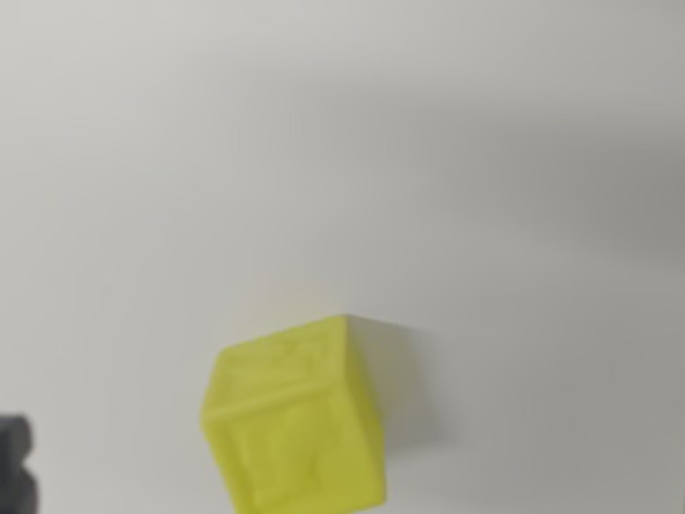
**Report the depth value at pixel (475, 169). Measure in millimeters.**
Looks like 321 mm.

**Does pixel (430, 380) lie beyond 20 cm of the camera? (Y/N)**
Y

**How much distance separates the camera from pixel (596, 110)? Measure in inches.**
It's about 12.4 in away.

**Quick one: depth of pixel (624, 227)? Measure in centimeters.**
The depth is 32.8 cm.

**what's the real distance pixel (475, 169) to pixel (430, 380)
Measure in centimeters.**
It's about 9.0 cm.

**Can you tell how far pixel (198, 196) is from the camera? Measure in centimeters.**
32.6 cm from the camera.

